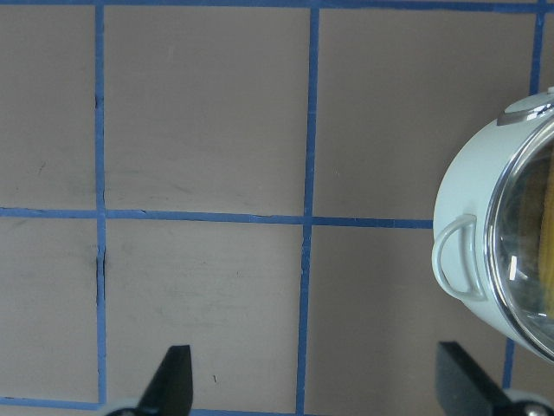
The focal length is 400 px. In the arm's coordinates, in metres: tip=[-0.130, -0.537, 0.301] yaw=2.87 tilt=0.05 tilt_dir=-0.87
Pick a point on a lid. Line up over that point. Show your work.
Lid: at (533, 286)
Where the gripper would land: (301, 239)
Gap right in the image ≈ 0.226 m
Gap up in the image ≈ -0.038 m
Image right, in the arm's axes = (cos(yaw), sin(yaw)) = (cos(2.87), sin(2.87)) = (-0.963, 0.268)
Image up, in the arm's axes = (-sin(yaw), cos(yaw)) = (-0.268, -0.963)
Move = gap right × image right + gap up × image up = 0.226 × (-0.963, 0.268) + (-0.038) × (-0.268, -0.963) = (-0.207, 0.097) m
Target = tip + move = (-0.130, -0.537) + (-0.207, 0.097) = (-0.337, -0.440) m
Length of the move = √((-0.207)² + 0.097²) = 0.229 m
Lined up already (within 0.02 m)? 0.229 ≥ 0.02, so no
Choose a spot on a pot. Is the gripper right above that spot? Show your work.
Pot: at (493, 220)
Where the gripper would land: (301, 239)
Gap right in the image ≈ 0.150 m
Gap up in the image ≈ 0.036 m
Image right, in the arm's axes = (cos(yaw), sin(yaw)) = (cos(2.87), sin(2.87)) = (-0.963, 0.268)
Image up, in the arm's axes = (-sin(yaw), cos(yaw)) = (-0.268, -0.963)
Move = gap right × image right + gap up × image up = 0.150 × (-0.963, 0.268) + 0.036 × (-0.268, -0.963) = (-0.154, 0.006) m
Target = tip + move = (-0.130, -0.537) + (-0.154, 0.006) = (-0.284, -0.531) m
Length of the move = √((-0.154)² + 0.006²) = 0.154 m
Lined up (within 0.02 m)? 0.154 ≥ 0.02, so no
